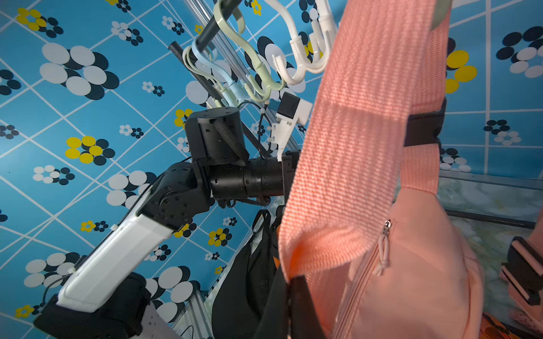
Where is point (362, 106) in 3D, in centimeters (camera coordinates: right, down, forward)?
(2.8, -1.9, 6.7)

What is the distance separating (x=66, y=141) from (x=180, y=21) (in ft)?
1.607

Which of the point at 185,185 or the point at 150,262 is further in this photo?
the point at 150,262

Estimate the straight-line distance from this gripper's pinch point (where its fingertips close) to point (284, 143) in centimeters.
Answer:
19.1

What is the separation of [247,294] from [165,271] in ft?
1.147

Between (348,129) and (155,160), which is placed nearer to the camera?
(348,129)

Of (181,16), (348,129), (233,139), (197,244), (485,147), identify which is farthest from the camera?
(197,244)

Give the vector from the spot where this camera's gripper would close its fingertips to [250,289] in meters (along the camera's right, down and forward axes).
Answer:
(-0.104, 0.325, 0.523)

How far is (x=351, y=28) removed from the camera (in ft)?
0.228

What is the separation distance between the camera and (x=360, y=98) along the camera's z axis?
67mm

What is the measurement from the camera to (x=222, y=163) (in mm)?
263

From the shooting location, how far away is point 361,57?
0.067 metres

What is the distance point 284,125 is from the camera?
26.9 centimetres

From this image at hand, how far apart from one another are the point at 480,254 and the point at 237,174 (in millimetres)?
503

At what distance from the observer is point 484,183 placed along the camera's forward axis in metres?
0.457

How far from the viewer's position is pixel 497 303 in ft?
1.090

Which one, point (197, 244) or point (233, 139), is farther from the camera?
point (197, 244)

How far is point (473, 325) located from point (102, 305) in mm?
524

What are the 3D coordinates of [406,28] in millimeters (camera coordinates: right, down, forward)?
(41, -43, 63)

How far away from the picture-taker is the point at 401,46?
6.4 centimetres

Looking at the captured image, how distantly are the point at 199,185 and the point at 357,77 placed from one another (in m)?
0.242

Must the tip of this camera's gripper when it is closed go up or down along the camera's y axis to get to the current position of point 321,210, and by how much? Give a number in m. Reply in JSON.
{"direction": "up", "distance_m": 0.036}

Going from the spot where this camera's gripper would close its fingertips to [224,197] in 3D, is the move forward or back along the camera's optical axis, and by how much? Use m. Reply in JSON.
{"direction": "forward", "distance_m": 0.189}

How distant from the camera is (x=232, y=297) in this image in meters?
0.631

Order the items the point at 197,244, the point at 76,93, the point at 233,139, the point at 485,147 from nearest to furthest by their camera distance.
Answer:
the point at 233,139 < the point at 485,147 < the point at 76,93 < the point at 197,244

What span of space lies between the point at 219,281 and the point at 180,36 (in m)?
0.864

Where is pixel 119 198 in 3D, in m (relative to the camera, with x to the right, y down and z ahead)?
(-0.529, 0.098, 0.615)
